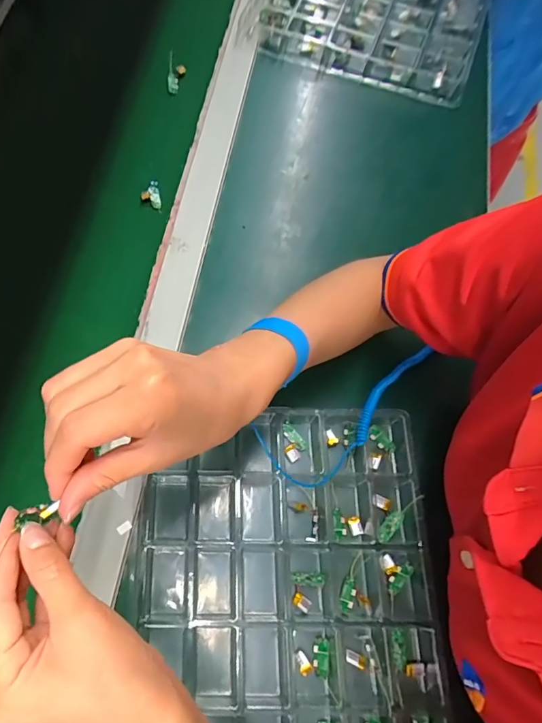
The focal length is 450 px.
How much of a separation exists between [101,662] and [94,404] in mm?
118

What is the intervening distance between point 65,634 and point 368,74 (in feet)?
2.233

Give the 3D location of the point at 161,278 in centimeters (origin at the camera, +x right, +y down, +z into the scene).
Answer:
(-11.8, -8.4, 47.2)

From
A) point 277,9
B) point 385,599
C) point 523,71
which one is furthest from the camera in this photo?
point 523,71

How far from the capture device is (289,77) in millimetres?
627

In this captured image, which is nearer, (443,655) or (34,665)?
(34,665)

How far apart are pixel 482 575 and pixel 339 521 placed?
152 millimetres

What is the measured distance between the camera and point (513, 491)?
0.799ft

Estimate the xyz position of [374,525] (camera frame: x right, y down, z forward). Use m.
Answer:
(0.087, 0.144, 0.388)

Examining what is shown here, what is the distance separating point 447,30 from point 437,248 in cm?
47.7

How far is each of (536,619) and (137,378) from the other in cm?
21.9

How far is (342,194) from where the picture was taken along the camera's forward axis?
1.842 ft

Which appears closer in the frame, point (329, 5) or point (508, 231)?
point (508, 231)

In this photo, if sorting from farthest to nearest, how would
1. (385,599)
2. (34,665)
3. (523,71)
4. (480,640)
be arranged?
1. (523,71)
2. (385,599)
3. (480,640)
4. (34,665)

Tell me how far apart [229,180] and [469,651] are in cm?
48.5

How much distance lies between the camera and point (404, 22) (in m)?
0.655

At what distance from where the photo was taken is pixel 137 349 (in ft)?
0.699

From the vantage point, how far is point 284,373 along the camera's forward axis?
0.288 meters

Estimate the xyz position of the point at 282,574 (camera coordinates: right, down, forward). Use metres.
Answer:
(0.009, 0.178, 0.359)

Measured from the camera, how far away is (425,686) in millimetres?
338

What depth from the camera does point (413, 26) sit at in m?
0.649

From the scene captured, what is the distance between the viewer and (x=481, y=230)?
0.329m

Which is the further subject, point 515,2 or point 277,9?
point 515,2
